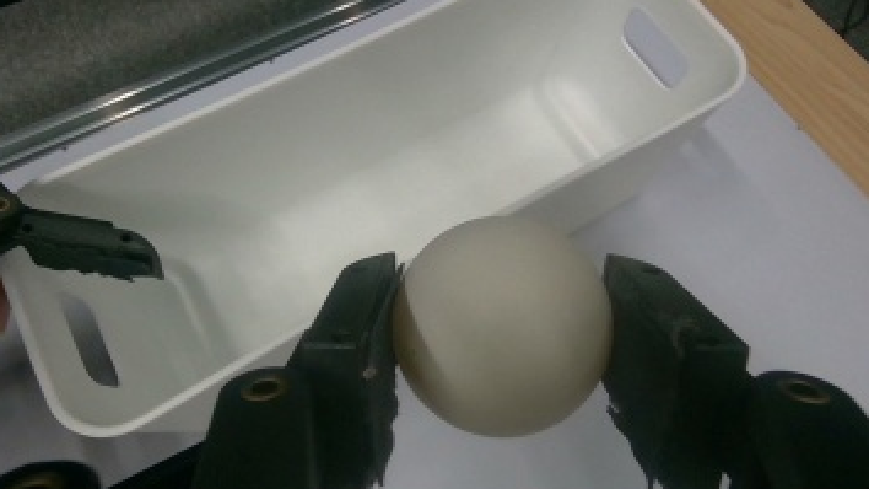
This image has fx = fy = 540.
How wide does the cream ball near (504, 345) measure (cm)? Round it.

I'd say 4 centimetres.

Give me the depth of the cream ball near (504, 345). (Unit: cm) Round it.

About 9 centimetres.

